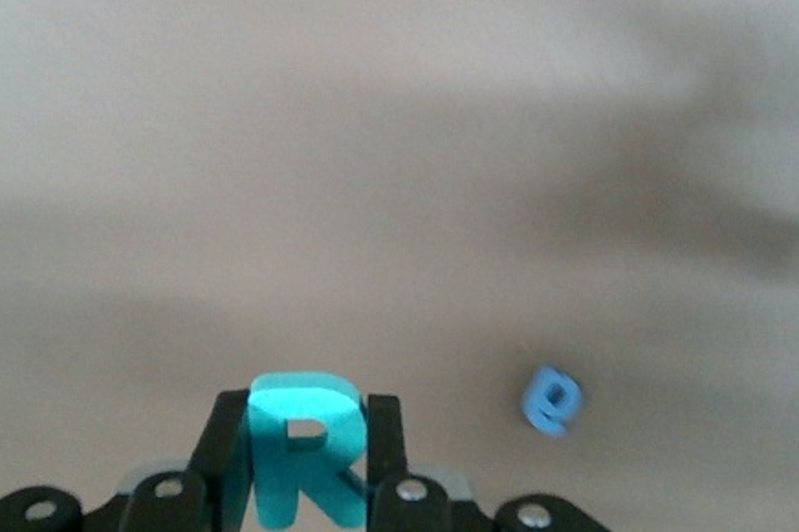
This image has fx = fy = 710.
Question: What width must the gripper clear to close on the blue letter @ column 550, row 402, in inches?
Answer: 1.2 in

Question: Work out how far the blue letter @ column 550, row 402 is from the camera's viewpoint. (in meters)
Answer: 0.382 m

